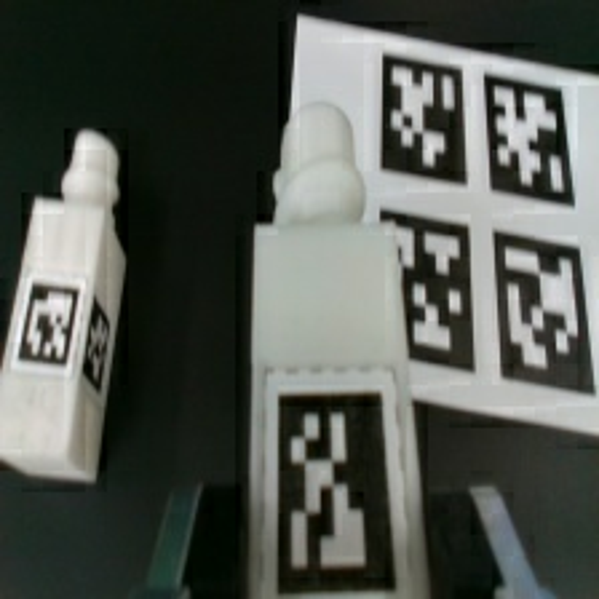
distance from camera to the point at column 143, row 520 - 7.3in
farther item, the point at column 426, row 78 vs the point at column 14, row 279 - the point at column 426, row 78
the point at column 250, row 263 camera depth - 8.6in
lens-to-point at column 68, row 183 distance - 7.6in
measured distance the point at column 250, row 263 to the point at column 68, row 183 - 3.4in
